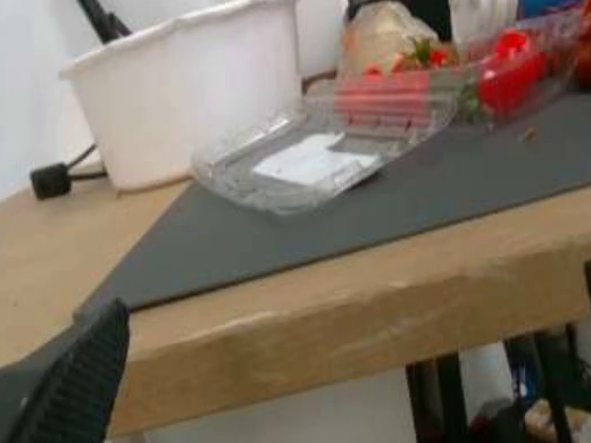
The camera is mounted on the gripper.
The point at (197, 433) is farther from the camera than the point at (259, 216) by 66 cm.
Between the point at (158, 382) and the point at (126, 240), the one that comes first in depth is the point at (158, 382).
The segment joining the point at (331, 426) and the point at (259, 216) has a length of 71 cm.
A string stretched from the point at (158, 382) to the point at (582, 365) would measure 145 cm.
